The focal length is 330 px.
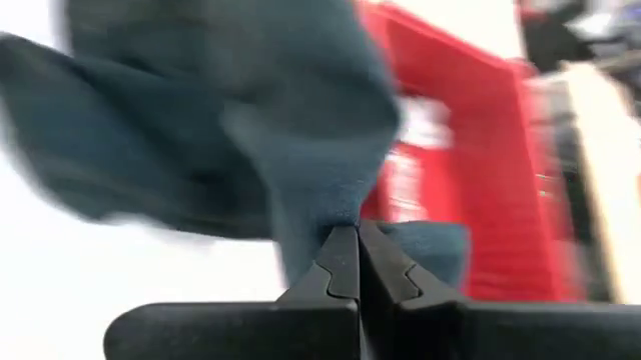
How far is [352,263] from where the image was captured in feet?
0.24

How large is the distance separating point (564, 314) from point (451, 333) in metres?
0.01

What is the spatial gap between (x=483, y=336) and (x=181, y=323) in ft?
0.11

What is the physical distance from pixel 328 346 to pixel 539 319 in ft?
0.07

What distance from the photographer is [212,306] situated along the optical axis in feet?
0.11

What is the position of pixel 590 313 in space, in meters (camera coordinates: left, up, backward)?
(-0.029, -0.014, -0.034)

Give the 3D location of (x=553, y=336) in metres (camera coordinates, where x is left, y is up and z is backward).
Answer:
(-0.025, -0.016, -0.034)

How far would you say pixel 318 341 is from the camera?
0.114 feet

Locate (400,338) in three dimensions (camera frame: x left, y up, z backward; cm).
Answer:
(-1.5, -2.9, -5.9)

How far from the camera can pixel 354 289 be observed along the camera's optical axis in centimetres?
6.3

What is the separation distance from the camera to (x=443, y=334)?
43 millimetres

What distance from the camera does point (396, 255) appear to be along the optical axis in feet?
0.25

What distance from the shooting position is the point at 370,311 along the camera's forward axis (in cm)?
8.1

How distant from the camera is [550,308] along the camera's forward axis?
3.5 cm

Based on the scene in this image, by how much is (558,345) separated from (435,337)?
0.59 inches

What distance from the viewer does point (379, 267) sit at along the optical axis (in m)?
0.07
